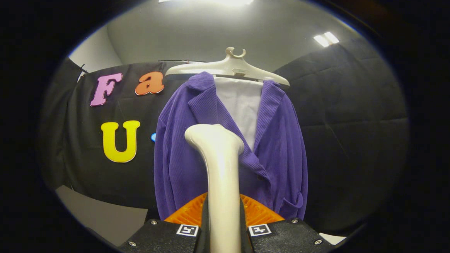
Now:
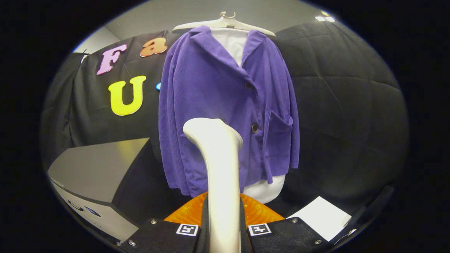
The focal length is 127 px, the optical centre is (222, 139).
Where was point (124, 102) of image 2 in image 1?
[117, 148]
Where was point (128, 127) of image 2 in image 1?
[121, 175]
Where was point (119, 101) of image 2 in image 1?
[112, 146]
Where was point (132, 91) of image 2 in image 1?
[125, 137]
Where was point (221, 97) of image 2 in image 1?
hidden
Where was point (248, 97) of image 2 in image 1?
[265, 187]
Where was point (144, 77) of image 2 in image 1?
[138, 123]
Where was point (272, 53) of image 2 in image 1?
[291, 121]
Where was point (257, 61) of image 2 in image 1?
[276, 136]
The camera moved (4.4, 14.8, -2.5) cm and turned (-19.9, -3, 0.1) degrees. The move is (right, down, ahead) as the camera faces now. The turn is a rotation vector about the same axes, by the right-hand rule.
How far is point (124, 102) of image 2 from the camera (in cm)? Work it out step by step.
Same point in image 1: (117, 148)
Lens distortion: too large to triangulate
Estimated depth ≈ 65.0 cm
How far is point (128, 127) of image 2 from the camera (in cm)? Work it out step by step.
Same point in image 1: (121, 175)
Lens distortion: too large to triangulate
Estimated depth ≈ 70.2 cm
